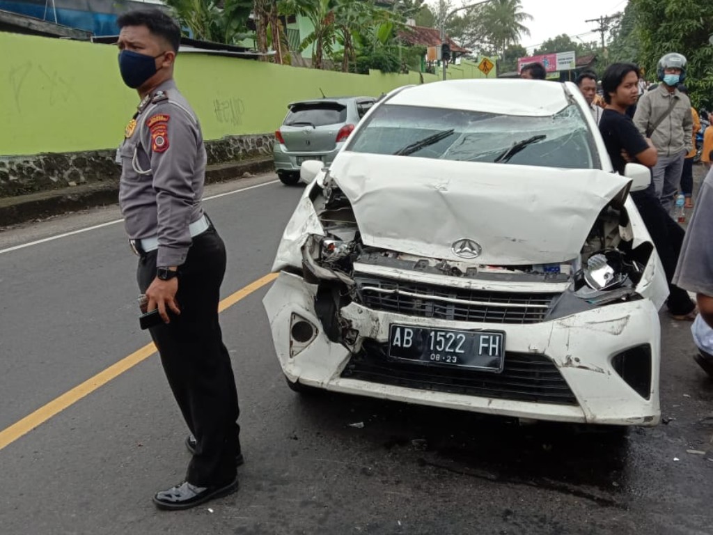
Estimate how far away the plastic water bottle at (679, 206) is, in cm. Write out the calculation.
Edge pixels: (680, 193), (680, 222)
True size ≈ 36.0 cm
Size in pixels = 222 - 193 = 29 px
Focal length ≈ 680 px
Distance from the camera = focal length × true size / size in pixels = 680 × 36.0 / 29 = 844.1 cm
